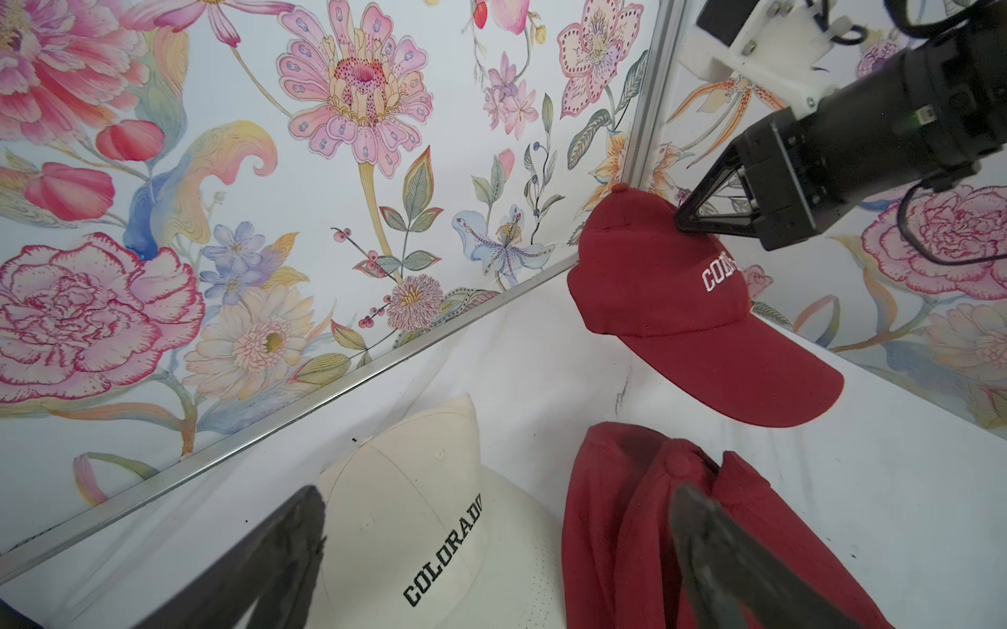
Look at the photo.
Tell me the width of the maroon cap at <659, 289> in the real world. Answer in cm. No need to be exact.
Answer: 9 centimeters
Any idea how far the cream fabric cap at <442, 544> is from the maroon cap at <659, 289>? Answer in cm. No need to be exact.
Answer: 23 centimeters
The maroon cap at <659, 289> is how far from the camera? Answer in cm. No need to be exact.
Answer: 26 centimeters
